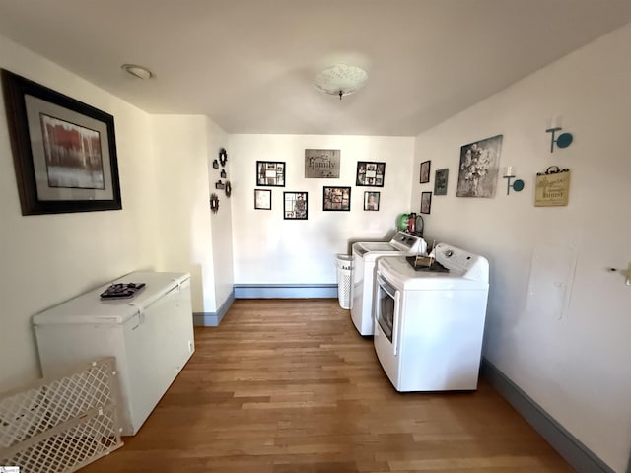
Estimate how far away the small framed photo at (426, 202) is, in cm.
291.8
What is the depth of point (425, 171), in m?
2.93
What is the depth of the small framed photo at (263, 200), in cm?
326.8
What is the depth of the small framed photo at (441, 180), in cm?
258.0
